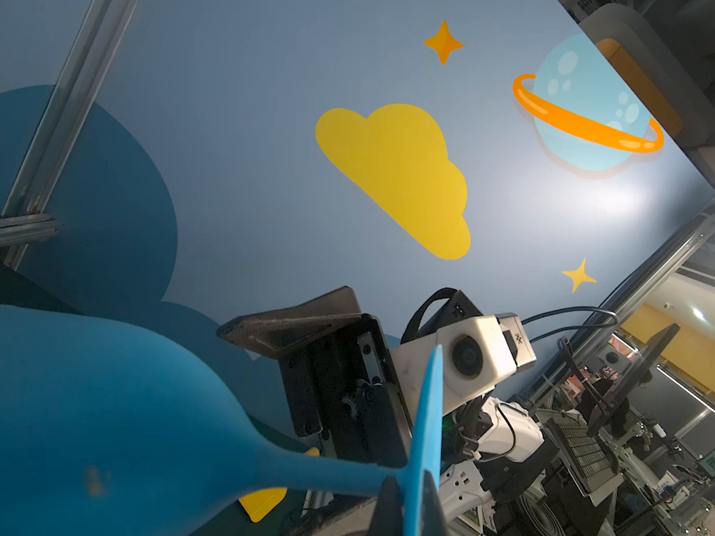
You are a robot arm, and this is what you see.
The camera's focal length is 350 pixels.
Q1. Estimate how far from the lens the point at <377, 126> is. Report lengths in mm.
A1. 640 mm.

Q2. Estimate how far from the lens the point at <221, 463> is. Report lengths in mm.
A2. 101 mm.

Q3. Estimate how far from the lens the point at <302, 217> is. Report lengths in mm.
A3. 694 mm.

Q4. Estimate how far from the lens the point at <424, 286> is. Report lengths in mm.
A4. 707 mm.

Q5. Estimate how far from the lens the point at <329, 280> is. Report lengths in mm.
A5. 721 mm.

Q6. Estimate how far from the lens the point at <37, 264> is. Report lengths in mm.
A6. 762 mm.

